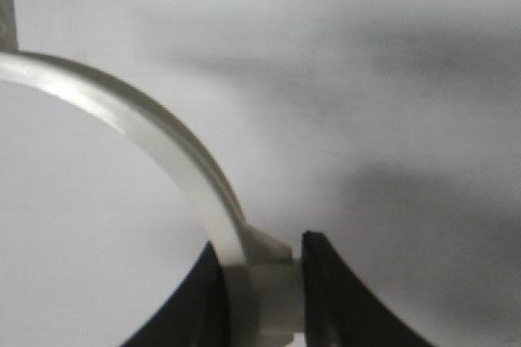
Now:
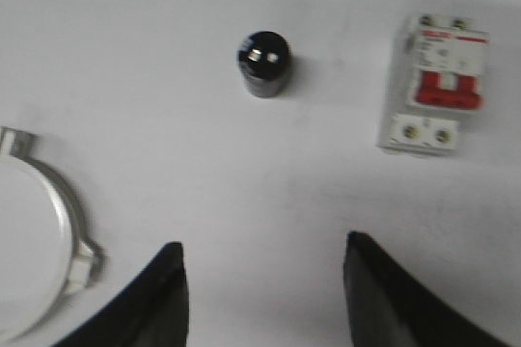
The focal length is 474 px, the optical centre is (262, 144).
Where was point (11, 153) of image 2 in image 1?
out of view
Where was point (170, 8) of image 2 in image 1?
out of view
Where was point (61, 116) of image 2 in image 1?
out of view
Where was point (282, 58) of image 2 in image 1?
out of view
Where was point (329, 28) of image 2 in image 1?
out of view
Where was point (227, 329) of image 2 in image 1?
[12, 278]
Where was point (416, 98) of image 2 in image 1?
out of view
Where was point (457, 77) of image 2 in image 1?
out of view
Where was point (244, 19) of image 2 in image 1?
out of view
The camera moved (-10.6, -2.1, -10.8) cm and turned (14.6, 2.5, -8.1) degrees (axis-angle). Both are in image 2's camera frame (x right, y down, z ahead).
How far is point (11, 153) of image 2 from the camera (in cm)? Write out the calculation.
Match in image 1: out of view, so can't triangulate
Estimated depth: about 29.3 cm
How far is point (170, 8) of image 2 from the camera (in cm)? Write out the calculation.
Match in image 1: out of view, so can't triangulate
Estimated depth: about 31.8 cm
